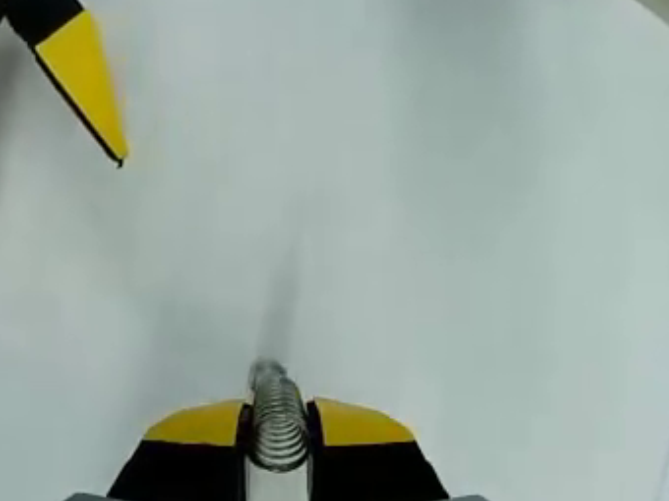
Depth estimate for the point at column 79, row 303, please.
16.7 centimetres
Out of the point at column 522, row 12 and the point at column 109, row 336, which is closer in?
the point at column 109, row 336
what is distance of the point at column 156, row 144 to the camera
19.2 centimetres
Is it more than 40 centimetres from the camera to the point at column 357, row 356? True or false?
false
